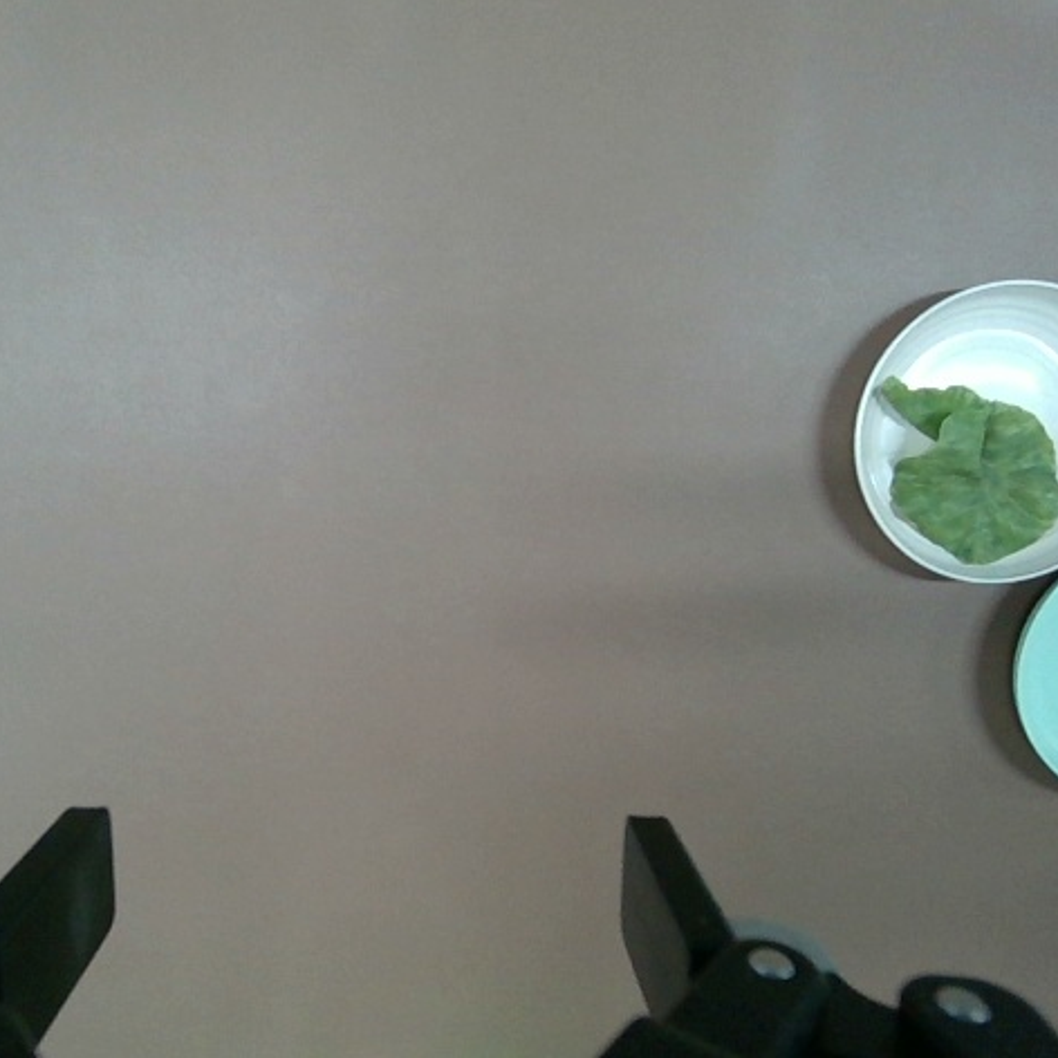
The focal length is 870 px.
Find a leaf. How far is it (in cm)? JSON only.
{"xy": [982, 496], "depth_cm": 58.4}
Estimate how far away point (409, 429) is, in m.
0.60
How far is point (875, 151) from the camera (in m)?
0.57
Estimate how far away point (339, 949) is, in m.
0.66
